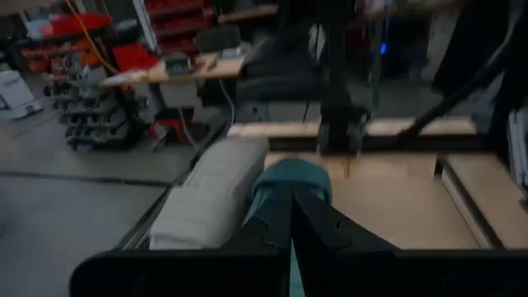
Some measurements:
Prompt: Is the grey slipper at 206,194 leftward or rightward of the gripper?
Response: left

Prompt: The teal slipper at 290,175 left of the gripper? Return a boolean.
Response: false

